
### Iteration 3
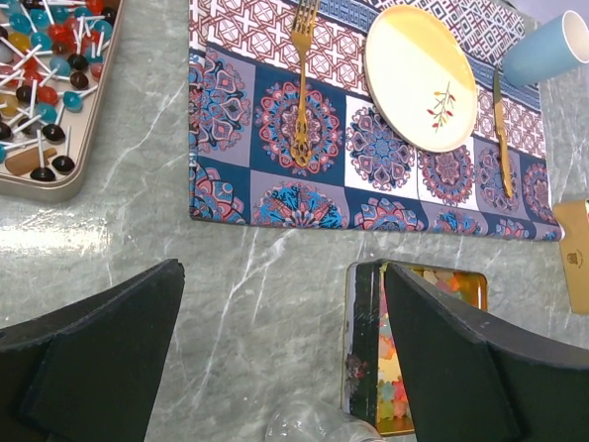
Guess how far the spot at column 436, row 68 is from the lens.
Estimated at 54.6 cm.
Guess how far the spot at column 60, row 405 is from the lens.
About 7.5 cm.

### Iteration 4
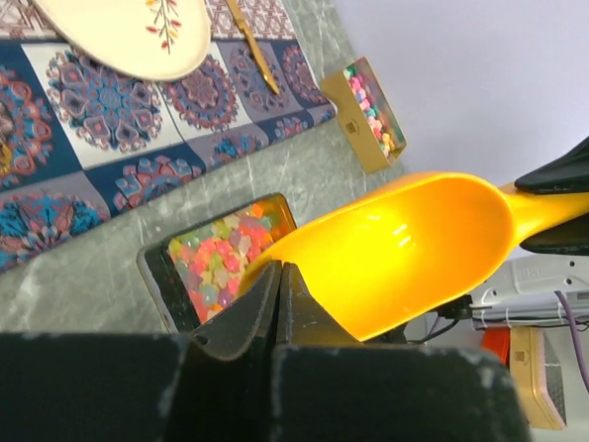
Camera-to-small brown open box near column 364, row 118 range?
66.0 cm, roughly.
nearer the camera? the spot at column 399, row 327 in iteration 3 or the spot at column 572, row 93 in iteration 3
The spot at column 399, row 327 in iteration 3, by the look of it.

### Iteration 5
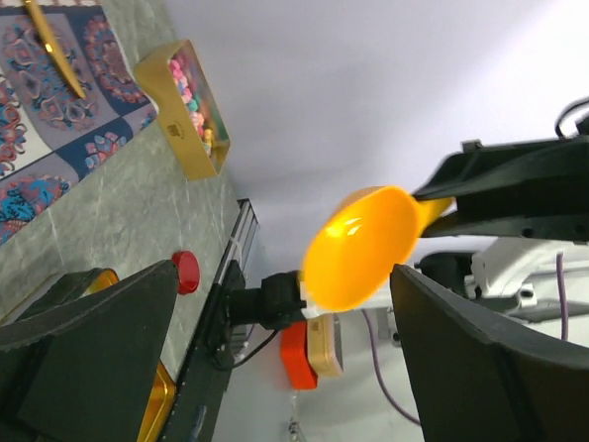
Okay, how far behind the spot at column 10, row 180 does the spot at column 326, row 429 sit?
Roughly 118.5 cm.
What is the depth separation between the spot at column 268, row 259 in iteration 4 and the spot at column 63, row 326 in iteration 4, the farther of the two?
The spot at column 63, row 326 in iteration 4 is 16.2 cm farther back.

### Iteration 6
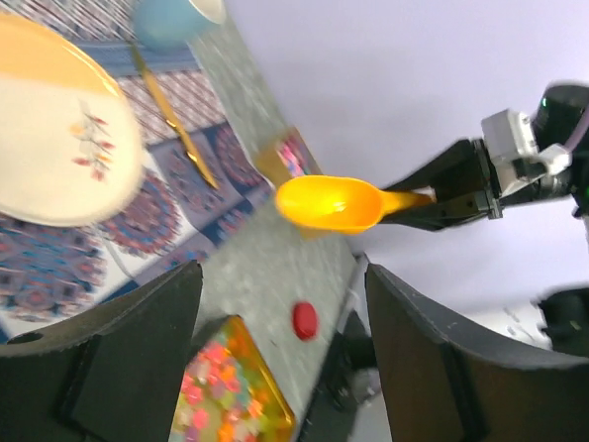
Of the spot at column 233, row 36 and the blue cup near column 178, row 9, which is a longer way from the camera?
My answer is the spot at column 233, row 36.
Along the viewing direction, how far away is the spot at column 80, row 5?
Its depth is about 45.0 cm.
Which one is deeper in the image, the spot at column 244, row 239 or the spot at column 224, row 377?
The spot at column 244, row 239, I'd say.
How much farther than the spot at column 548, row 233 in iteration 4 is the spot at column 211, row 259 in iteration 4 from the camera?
Roughly 24.2 cm.

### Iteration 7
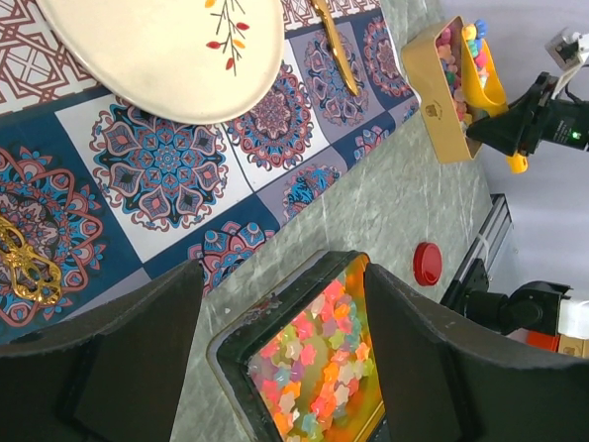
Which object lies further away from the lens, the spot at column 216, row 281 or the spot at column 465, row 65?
the spot at column 465, row 65
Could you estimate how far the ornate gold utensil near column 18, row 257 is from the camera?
Approximately 22.8 cm.
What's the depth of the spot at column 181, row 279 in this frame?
The depth is 12.4 cm.
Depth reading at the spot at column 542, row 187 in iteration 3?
About 64.4 cm from the camera.
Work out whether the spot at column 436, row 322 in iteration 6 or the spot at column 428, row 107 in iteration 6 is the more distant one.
The more distant is the spot at column 428, row 107 in iteration 6.
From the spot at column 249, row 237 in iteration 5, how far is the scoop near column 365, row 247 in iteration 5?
About 63.4 cm.
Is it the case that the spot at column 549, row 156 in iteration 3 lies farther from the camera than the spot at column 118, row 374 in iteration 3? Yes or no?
Yes
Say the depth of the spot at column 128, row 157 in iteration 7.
Approximately 27.6 cm.
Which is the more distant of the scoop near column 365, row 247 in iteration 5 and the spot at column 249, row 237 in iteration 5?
The spot at column 249, row 237 in iteration 5, it's more distant.
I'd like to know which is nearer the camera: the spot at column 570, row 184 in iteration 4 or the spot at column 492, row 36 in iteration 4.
The spot at column 570, row 184 in iteration 4 sits closer.
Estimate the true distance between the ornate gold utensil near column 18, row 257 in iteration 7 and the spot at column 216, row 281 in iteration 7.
They're about 13.2 cm apart.
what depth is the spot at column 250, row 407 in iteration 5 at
74.3 cm, roughly.
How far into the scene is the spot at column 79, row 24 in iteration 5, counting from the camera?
It's 42.8 cm away.
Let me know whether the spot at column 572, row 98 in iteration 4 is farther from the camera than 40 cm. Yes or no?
Yes
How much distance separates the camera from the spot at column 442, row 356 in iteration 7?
The camera is 6.9 cm from the spot at column 442, row 356 in iteration 7.
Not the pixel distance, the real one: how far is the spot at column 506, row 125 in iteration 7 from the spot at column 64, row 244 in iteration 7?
approx 55.6 cm
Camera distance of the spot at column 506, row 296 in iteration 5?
It's 56.0 cm away.
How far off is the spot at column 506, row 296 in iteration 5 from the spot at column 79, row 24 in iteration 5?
Somewhere around 65.2 cm.
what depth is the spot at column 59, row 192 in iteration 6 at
It's 36.0 cm away.
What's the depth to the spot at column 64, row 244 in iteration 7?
Roughly 24.7 cm.
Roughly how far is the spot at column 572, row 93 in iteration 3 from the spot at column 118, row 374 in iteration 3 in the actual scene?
Somewhere around 92.7 cm.
